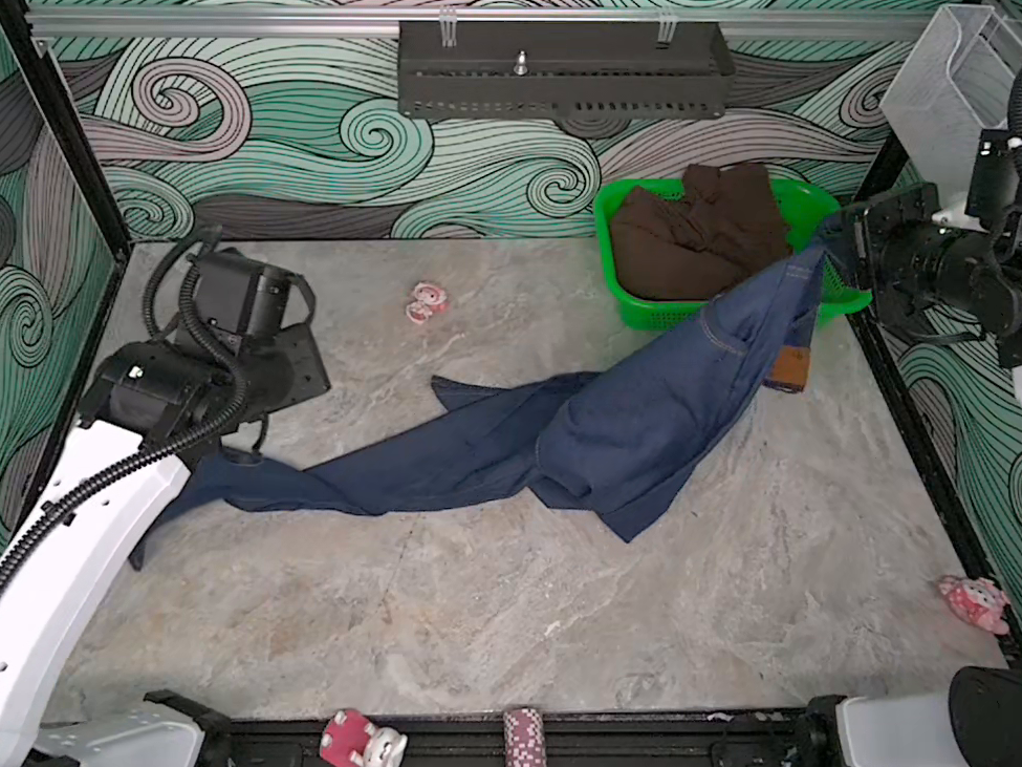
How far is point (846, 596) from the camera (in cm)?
87.6
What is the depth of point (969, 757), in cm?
46.2
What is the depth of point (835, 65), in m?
1.053
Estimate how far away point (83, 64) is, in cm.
104.3
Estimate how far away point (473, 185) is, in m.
1.219
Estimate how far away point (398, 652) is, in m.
0.838
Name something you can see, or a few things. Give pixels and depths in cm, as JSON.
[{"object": "black base rail", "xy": [732, 766], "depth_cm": 74.2}, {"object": "small pink white toy", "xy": [426, 298], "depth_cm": 113.3}, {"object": "horizontal aluminium back rail", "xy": [710, 19], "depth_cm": 97.9}, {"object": "pink white clip object", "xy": [371, 752], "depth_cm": 70.3}, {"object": "brown folded trousers", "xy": [651, 221], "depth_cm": 115.9}, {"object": "pink dotted cylinder block", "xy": [525, 743], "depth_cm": 74.3}]
